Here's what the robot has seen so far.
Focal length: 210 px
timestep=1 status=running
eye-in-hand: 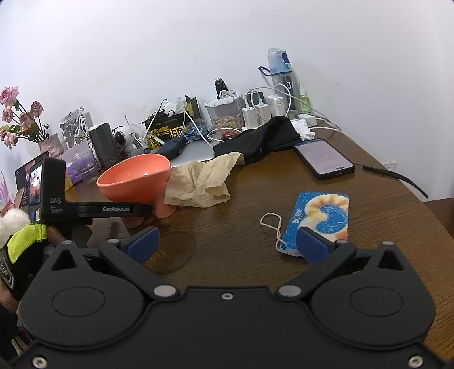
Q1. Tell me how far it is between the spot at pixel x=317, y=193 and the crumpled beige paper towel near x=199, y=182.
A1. ~20.2 centimetres

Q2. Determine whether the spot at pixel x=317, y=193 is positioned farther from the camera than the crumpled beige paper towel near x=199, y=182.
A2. no

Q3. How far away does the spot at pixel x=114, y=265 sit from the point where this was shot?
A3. ~6.8 centimetres

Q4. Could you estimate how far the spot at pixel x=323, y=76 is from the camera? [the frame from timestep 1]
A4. ~61.5 centimetres

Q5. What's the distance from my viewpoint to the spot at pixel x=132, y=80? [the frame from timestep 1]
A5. ~69.2 centimetres

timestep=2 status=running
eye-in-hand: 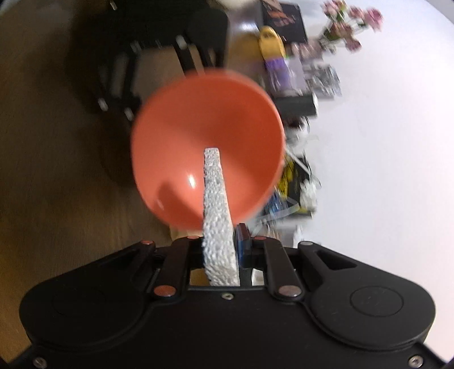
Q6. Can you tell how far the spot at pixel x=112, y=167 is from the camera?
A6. ~16.8 centimetres

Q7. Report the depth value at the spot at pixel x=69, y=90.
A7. ~11.9 centimetres

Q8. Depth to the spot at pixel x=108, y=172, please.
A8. ~16.4 centimetres

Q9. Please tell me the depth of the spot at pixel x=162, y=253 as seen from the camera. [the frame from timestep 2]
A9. ~8.6 centimetres

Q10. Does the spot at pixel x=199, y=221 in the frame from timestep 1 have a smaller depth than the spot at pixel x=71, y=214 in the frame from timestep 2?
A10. no

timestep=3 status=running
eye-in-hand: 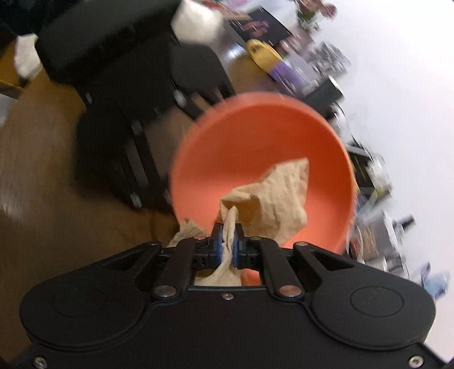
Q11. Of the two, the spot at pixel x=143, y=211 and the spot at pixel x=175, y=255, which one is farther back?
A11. the spot at pixel x=143, y=211

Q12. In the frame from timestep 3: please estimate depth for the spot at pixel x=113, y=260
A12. ~6.9 centimetres

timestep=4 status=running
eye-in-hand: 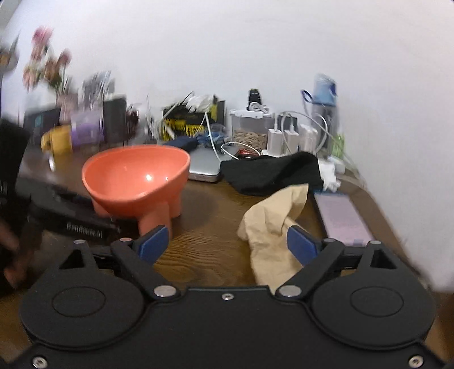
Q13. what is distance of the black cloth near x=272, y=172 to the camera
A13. ~36.4 centimetres

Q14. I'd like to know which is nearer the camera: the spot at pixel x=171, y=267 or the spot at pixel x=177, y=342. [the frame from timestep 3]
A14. the spot at pixel x=177, y=342

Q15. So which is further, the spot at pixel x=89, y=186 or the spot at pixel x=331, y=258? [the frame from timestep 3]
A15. the spot at pixel x=89, y=186

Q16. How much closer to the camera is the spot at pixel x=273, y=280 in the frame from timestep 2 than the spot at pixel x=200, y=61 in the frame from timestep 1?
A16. 59.9 centimetres

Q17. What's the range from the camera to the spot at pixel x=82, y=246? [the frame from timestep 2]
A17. ~13.7 centimetres

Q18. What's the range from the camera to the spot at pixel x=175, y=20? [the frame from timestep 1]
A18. ~58.4 centimetres

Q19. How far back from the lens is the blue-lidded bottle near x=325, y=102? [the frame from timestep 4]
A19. ~55.5 centimetres

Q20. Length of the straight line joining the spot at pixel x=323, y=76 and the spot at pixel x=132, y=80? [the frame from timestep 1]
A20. ~71.7 centimetres

